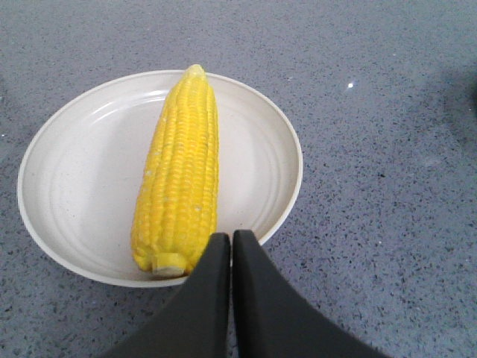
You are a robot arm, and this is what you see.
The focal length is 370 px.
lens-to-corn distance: 206 millimetres
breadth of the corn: 48 millimetres
